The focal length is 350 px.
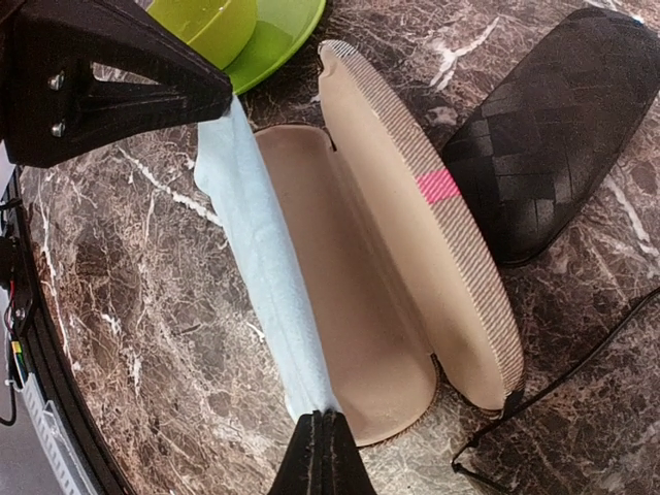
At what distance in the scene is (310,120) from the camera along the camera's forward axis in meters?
0.200

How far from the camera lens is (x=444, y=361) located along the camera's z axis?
0.420 feet

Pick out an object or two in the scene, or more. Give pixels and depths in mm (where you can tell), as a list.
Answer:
- cloth (263, 268)
- thin black wire (565, 378)
- black case (548, 134): 111 mm
- striped case (413, 237): 118 mm

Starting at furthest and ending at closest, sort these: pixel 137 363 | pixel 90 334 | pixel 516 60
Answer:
pixel 90 334 > pixel 137 363 > pixel 516 60

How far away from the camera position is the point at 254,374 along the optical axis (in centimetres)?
18.1

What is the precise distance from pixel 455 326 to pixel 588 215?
0.307 ft

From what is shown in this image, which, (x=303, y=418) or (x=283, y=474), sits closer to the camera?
(x=283, y=474)

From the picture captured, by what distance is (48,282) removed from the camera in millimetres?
296

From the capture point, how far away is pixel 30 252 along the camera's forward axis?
0.333 m

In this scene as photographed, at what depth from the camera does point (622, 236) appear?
122 millimetres

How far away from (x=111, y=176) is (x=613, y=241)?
0.361 meters

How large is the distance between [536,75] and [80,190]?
0.380m

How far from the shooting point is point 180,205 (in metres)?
0.229

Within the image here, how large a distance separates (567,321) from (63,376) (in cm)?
38.7

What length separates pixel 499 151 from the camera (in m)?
0.121

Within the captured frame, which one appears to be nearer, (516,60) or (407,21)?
(516,60)

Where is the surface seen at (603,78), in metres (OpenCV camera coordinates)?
(0.118, -0.071, 0.103)

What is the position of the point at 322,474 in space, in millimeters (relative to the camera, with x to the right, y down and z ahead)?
(0, 49, 65)
